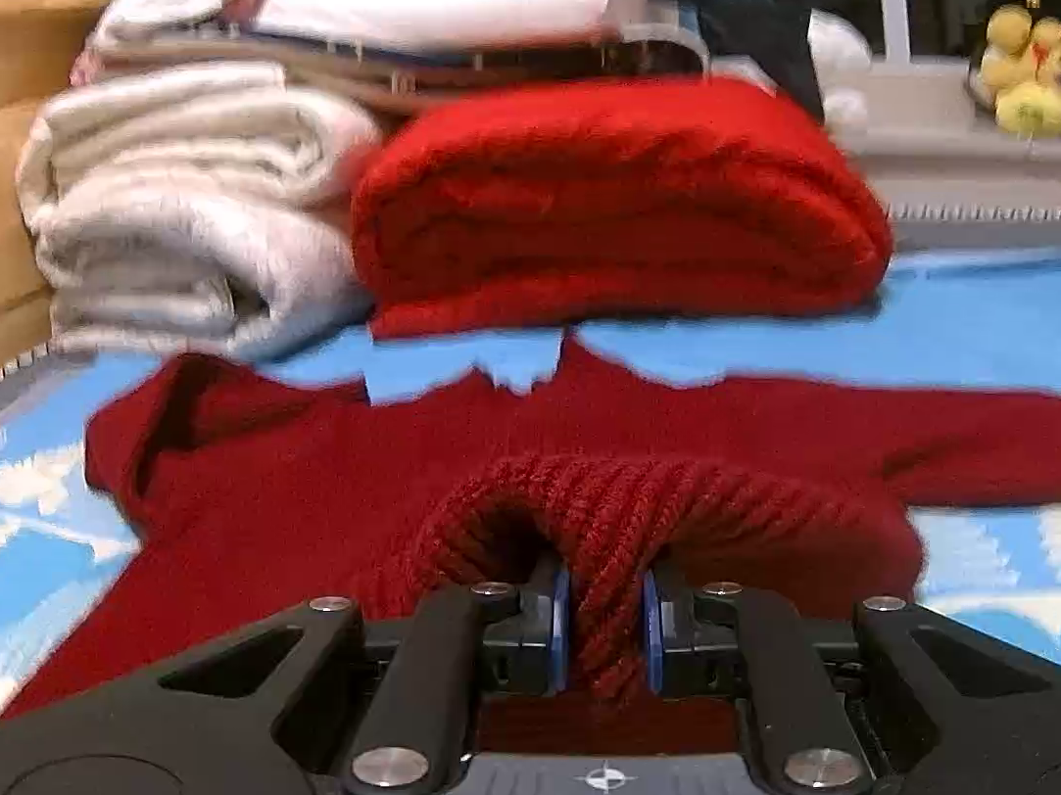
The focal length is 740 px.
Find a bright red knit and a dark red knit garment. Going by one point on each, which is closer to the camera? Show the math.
Bright red knit: pixel (602, 196), depth ≈ 72.5 cm
Dark red knit garment: pixel (265, 496), depth ≈ 48.1 cm
Depths: 48.1 < 72.5
Answer: dark red knit garment
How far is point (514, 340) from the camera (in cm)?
78.7
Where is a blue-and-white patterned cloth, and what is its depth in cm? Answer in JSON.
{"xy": [30, 554], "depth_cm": 44.6}
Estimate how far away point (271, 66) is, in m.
0.82
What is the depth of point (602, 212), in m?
0.73
